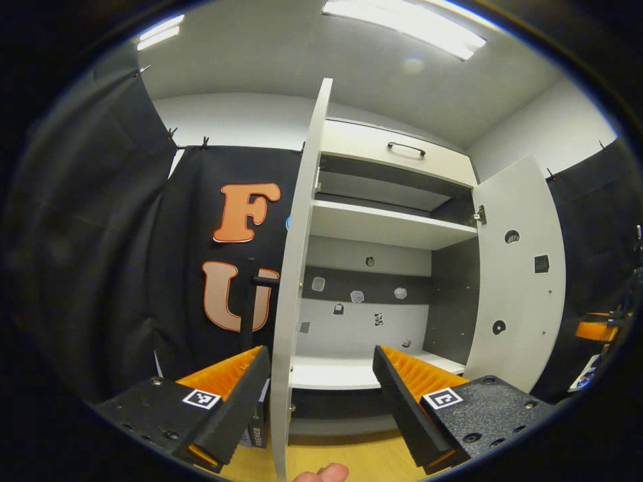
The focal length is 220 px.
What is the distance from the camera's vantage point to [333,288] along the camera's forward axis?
0.701 m

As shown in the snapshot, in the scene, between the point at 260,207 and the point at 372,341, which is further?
the point at 260,207

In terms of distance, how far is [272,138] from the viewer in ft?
5.632

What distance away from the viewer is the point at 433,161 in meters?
0.511

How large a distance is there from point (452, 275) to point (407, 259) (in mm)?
183

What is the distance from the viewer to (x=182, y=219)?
0.809m

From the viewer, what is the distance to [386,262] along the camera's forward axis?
2.389ft

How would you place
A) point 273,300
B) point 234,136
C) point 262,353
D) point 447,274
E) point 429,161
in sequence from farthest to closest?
point 234,136 > point 273,300 > point 447,274 > point 429,161 > point 262,353

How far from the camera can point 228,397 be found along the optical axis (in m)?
0.067

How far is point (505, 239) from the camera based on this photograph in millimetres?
390

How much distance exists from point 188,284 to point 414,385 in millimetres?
950

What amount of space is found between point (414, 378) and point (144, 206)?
0.980 meters

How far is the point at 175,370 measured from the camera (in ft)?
2.046

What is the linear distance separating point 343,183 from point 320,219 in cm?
19.8

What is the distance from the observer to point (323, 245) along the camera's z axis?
715 millimetres

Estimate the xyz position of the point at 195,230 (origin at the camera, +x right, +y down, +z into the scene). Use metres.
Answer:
(-0.554, -0.054, 0.825)

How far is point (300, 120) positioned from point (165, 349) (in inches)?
87.01

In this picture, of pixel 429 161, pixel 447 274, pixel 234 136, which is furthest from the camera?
pixel 234 136

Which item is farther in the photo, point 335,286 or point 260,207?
point 260,207

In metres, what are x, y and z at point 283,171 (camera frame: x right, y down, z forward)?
(-0.177, -0.369, 0.946)

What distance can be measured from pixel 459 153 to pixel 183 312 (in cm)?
123.5

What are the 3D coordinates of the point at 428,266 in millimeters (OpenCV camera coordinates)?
(407, 110, 739)

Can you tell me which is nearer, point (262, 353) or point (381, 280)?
point (262, 353)
